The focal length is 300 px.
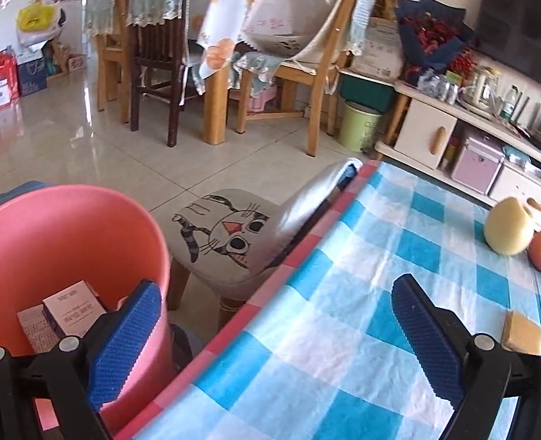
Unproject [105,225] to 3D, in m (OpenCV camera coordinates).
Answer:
(-0.154, 0.007, 0.249)

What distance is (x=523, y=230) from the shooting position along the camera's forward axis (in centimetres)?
28.8

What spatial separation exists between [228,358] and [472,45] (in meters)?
1.69

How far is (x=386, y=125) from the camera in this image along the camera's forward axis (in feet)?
4.76

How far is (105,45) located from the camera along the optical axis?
4.619 feet

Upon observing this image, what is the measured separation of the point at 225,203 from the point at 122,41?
1193mm

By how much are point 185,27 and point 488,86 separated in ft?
4.57

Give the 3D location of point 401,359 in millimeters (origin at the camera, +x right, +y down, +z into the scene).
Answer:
(105, 116, 207)

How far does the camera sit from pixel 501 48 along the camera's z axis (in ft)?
3.23

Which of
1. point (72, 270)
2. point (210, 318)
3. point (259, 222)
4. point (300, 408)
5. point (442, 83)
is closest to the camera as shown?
point (300, 408)

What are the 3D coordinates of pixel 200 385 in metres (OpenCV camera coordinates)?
(-0.046, 0.108, 0.170)

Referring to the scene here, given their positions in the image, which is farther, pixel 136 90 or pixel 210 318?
pixel 136 90

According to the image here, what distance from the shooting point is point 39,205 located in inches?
8.95

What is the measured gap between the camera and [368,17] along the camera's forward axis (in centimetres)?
115.0

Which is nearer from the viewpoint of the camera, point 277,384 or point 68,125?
point 277,384

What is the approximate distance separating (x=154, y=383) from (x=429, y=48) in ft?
4.96

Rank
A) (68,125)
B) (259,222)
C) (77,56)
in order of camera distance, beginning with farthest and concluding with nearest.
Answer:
(77,56), (68,125), (259,222)

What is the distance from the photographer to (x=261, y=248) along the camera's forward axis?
0.34 m

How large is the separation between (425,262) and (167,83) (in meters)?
1.47

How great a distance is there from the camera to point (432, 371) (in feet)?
0.24

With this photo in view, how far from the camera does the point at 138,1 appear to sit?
91.1 cm

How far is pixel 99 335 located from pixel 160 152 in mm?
1365
